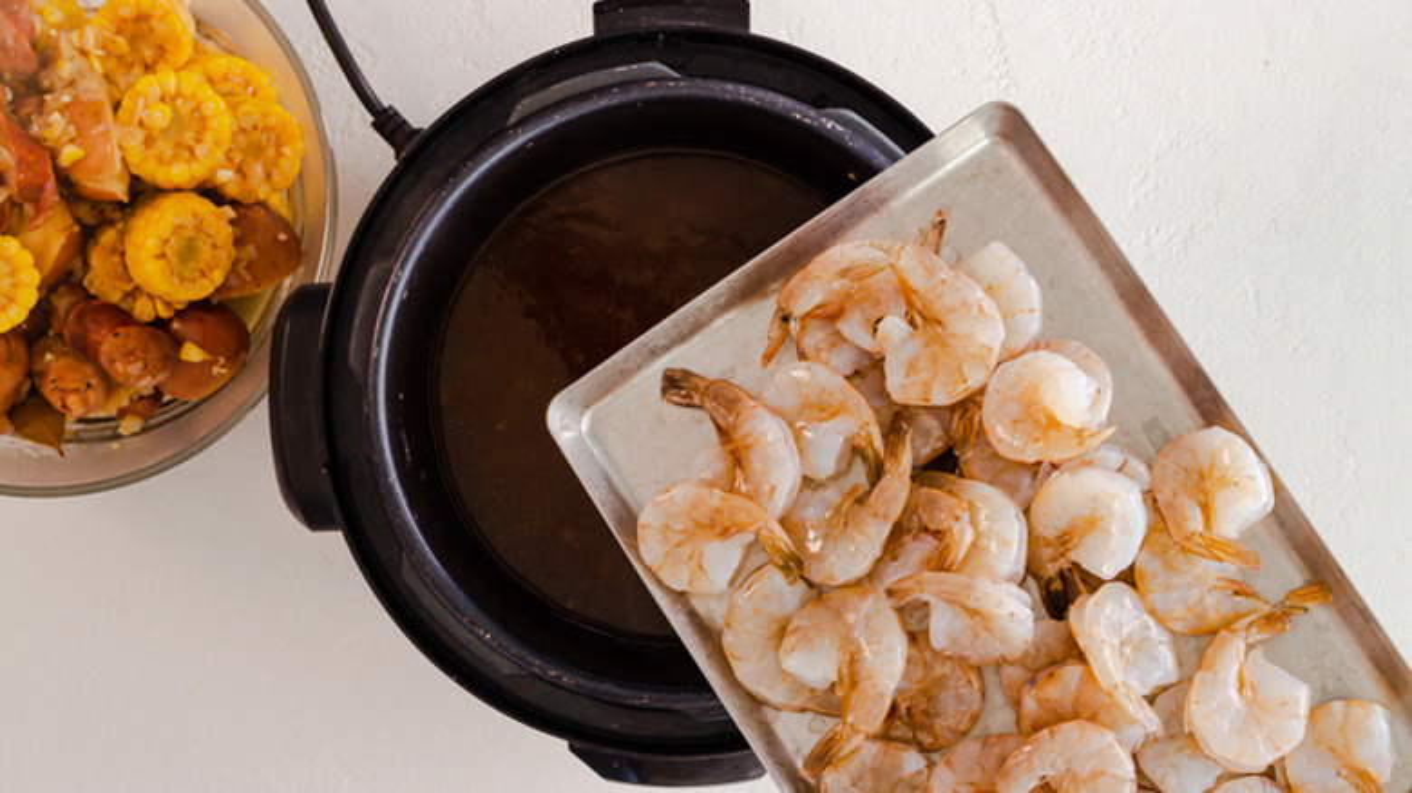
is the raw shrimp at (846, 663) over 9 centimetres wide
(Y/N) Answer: N.
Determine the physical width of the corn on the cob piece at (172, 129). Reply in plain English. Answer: My estimate is 4.7 centimetres.
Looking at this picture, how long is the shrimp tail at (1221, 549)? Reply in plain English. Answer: close to 3.2 centimetres
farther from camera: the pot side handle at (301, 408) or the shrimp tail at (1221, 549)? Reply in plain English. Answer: It would be the pot side handle.
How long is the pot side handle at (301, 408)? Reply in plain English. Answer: Maybe 9.9 centimetres.
